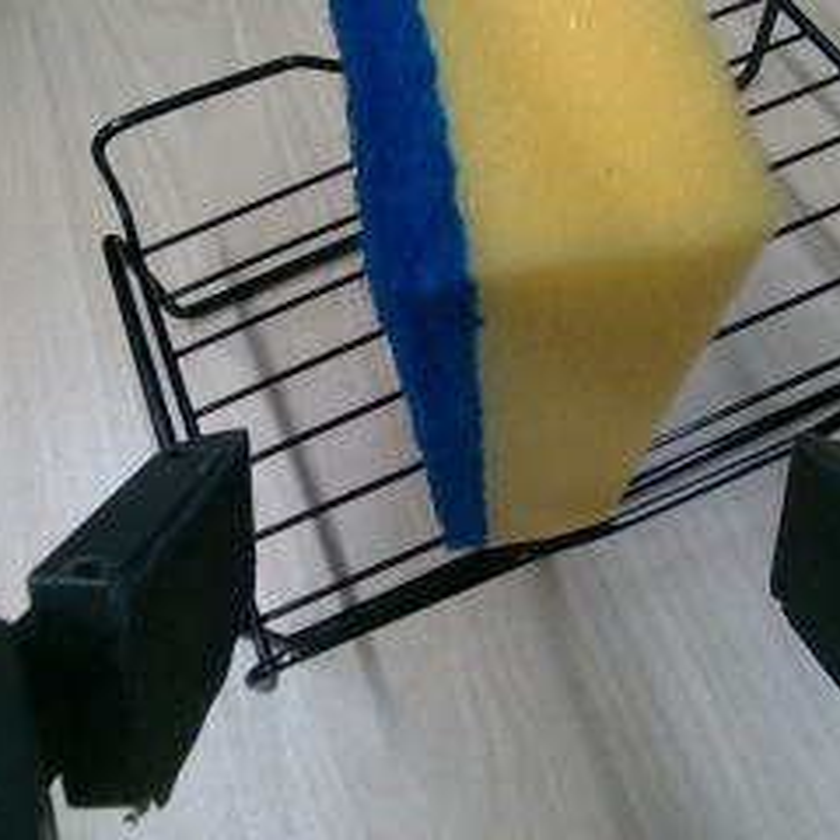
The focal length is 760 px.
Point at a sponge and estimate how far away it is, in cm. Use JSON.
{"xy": [568, 201], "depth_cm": 6.3}
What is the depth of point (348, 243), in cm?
24.0
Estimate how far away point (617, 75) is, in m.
0.07
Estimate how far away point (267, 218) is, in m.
0.25
